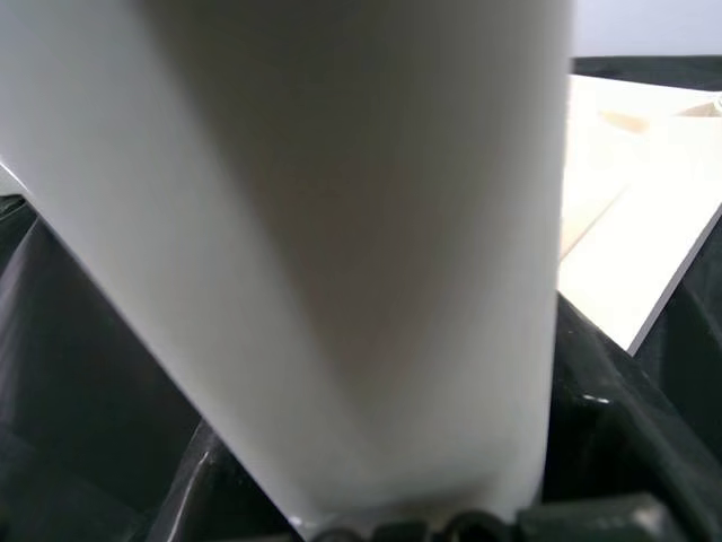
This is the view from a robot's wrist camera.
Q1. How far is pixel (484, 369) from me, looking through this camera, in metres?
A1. 0.059

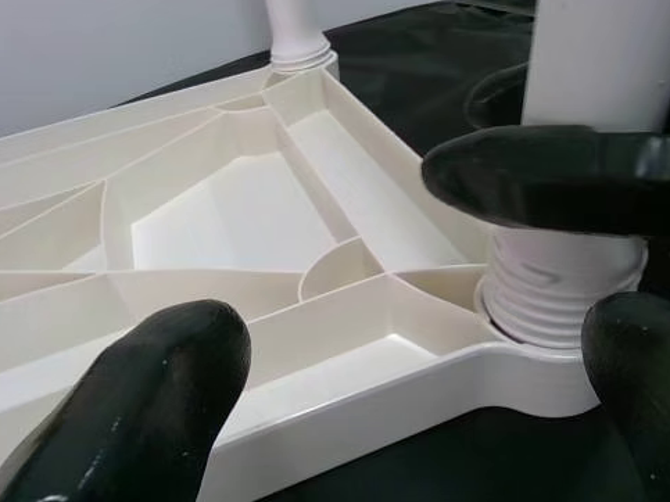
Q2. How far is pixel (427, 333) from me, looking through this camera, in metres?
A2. 0.215

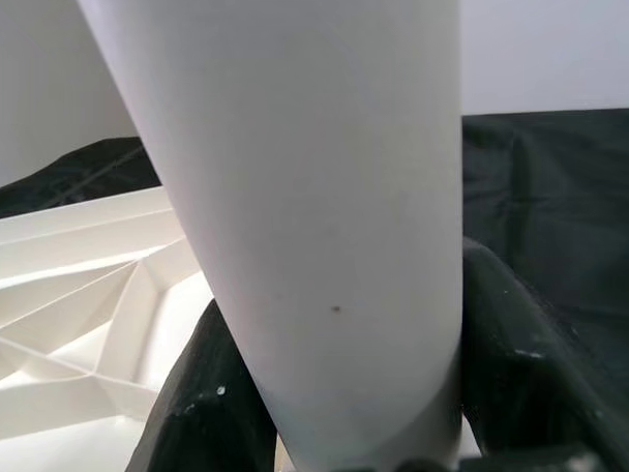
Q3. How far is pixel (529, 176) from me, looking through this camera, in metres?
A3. 0.434

